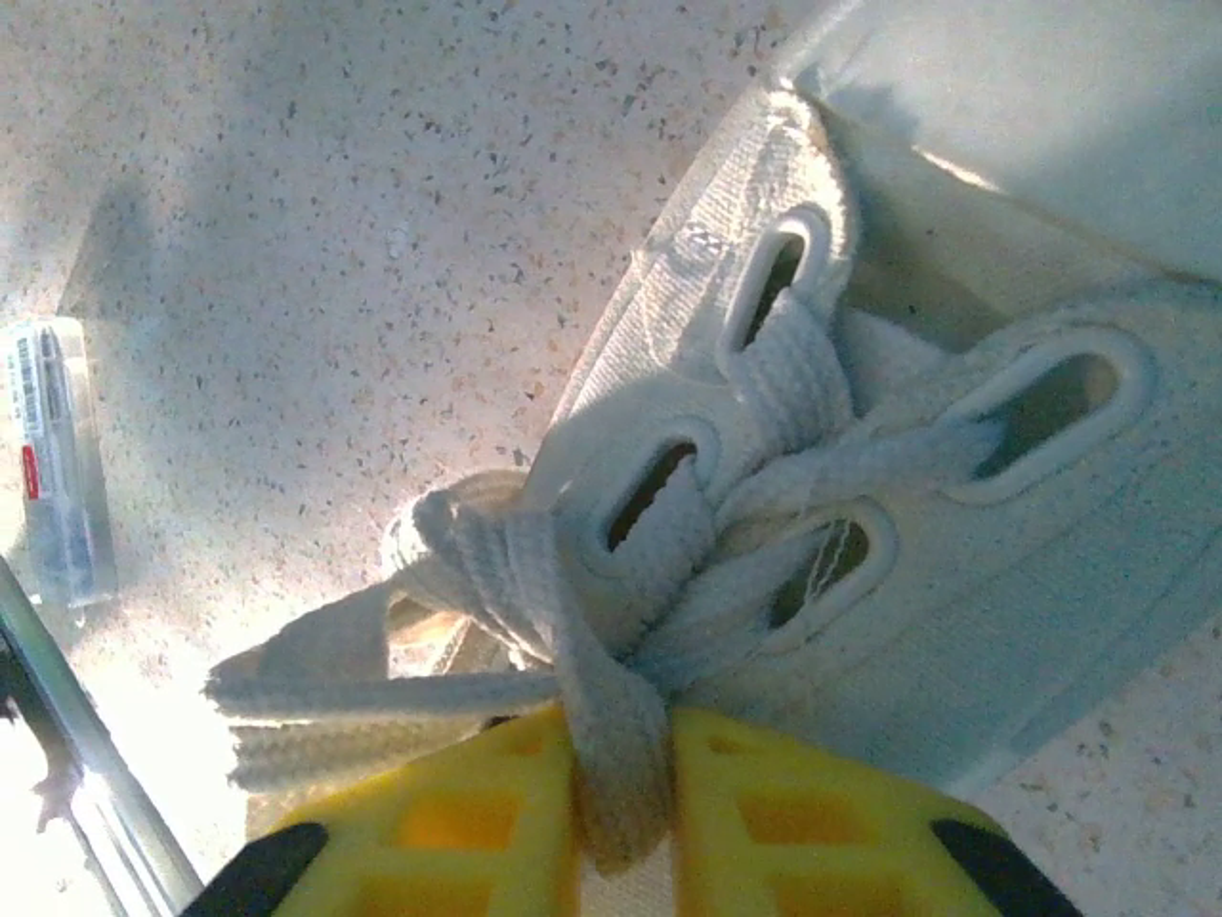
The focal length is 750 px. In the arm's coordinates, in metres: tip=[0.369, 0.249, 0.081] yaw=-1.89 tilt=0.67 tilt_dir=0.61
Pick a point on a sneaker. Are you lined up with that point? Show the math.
Sneaker: at (867, 495)
Where the gripper would land if it went straight down: (809, 613)
Offset right in the image ≈ 0.027 m
Offset up in the image ≈ 0.031 m
Image right, in the arm's axes = (cos(yaw), sin(yaw)) = (cos(-1.89), sin(-1.89)) = (-0.314, -0.949)
Image up, in the arm's axes = (-sin(yaw), cos(yaw)) = (0.949, -0.314)
Move = offset right × image right + offset up × image up = 0.027 × (-0.314, -0.949) + 0.031 × (0.949, -0.314) = (0.021, -0.035) m
Goal = tip + move = (0.369, 0.249) + (0.021, -0.035) = (0.390, 0.214) m
Distance to move = √(0.021² + (-0.035)²) = 0.041 m
Lined up (within 0.02 m)? 0.041 ≥ 0.02, so no
